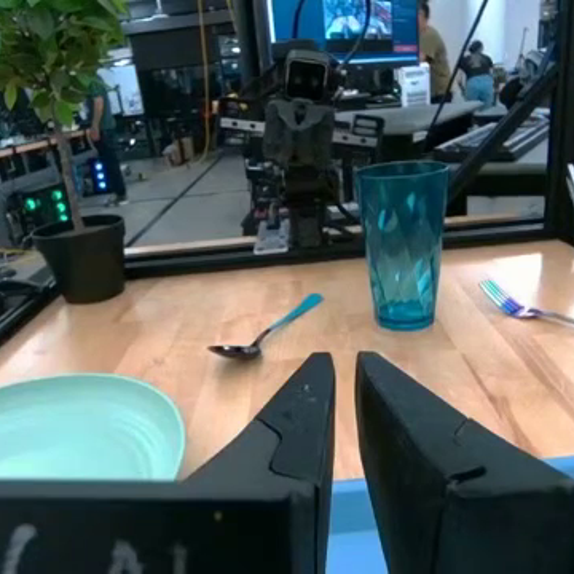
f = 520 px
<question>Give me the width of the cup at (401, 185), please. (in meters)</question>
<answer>0.071 meters</answer>
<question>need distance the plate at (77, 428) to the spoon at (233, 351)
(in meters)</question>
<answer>0.148 meters</answer>
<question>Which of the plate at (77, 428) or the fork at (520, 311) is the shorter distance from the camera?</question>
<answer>The plate</answer>
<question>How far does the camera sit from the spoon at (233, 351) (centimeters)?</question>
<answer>48.4 centimeters</answer>
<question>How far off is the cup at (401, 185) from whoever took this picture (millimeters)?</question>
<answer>462 millimeters</answer>
